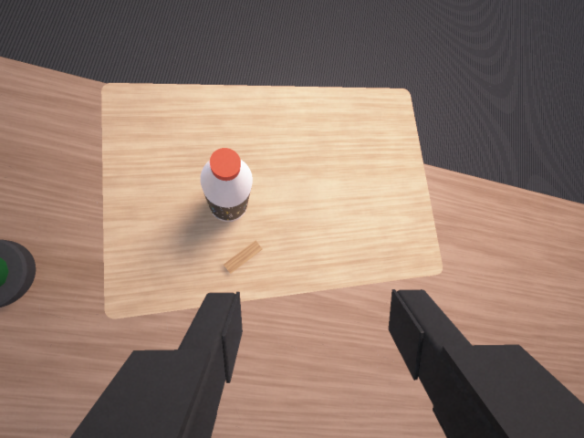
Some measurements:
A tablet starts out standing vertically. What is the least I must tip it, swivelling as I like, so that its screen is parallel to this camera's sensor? About 75°
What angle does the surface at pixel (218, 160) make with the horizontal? About 0°
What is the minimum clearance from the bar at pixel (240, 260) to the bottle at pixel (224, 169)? About 1.7 inches
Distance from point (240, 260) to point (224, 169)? About 7.6 inches
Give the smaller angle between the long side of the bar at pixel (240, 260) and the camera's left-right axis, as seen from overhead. About 38°
